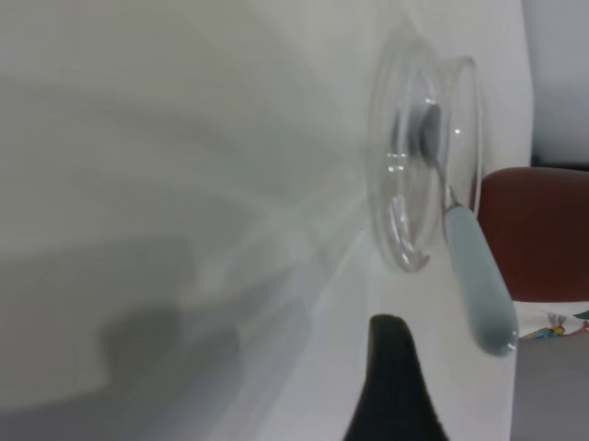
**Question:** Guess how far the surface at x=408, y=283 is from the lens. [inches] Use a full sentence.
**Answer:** The depth of the surface at x=408, y=283 is 9.7 inches.

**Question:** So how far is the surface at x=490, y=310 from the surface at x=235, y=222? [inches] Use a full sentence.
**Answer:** From the surface at x=490, y=310 to the surface at x=235, y=222 it is 2.4 inches.

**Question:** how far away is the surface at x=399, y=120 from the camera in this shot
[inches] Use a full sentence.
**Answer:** The camera is separated from the surface at x=399, y=120 by 8.5 inches.

